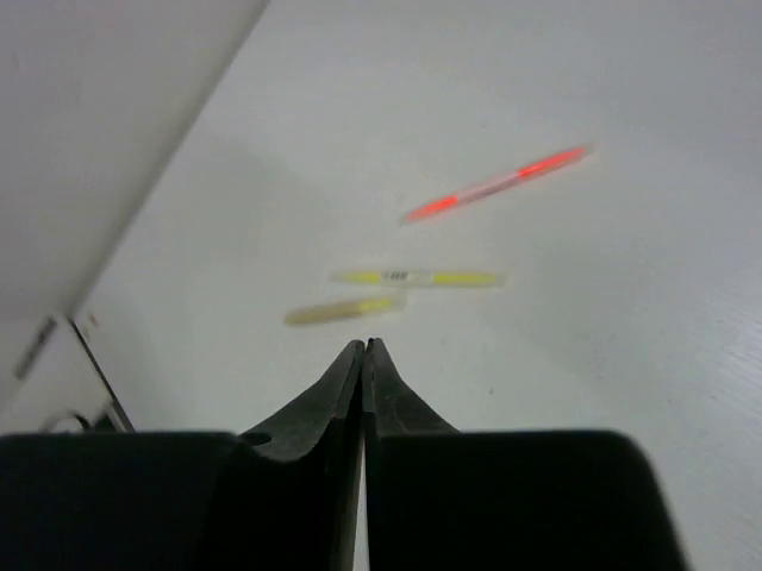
Is the orange pen at pixel (556, 161) currently positioned right of the claw?
a. No
b. Yes
Answer: b
For a robot that picked up the yellow pen at pixel (398, 278), which way would it carry it to reach the orange pen at pixel (556, 161), left or right in the frame?
a. left
b. right
Answer: b
If the camera-carrying gripper advances 4 inches, do the fingertips travel past the point even with the orange pen at pixel (556, 161)?
a. Yes
b. No
Answer: b
